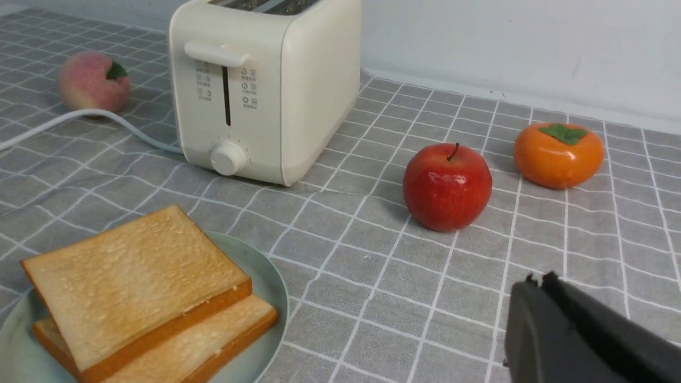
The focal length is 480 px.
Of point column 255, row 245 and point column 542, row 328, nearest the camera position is point column 542, row 328.
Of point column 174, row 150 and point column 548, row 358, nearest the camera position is point column 548, row 358.
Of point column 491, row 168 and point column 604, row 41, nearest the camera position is point column 491, row 168.
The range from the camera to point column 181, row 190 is 482 millimetres.
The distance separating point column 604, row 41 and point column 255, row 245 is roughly 547 millimetres.
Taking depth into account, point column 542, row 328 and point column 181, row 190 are 443 millimetres apart.
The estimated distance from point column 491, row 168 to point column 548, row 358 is 495 millimetres.
